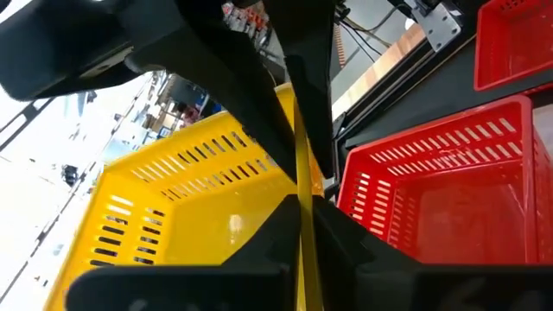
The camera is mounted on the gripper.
[request] Which one is less deep in the scene, the spot at (488, 65) or the spot at (129, 172)?
[reply] spot at (129, 172)
[request] How far is the spot at (520, 111) from the spot at (488, 52)? (Unit: inches) Leave out the unit.
[reply] 11.2
[request] Of the spot at (42, 139) and the spot at (501, 18), which is a longer way from the camera?
[reply] spot at (42, 139)
[request] Which is at less depth: the spot at (520, 111) or the spot at (236, 202)?
[reply] spot at (520, 111)
[request] Work out how far the spot at (488, 52) is from the camera's viewpoint. (Unit: inches) Leave out the unit.
[reply] 14.8
[request] Measure the straight-line distance from the spot at (236, 202) to the spot at (488, 65). (Unit: inches) Leave out the unit.
[reply] 15.1
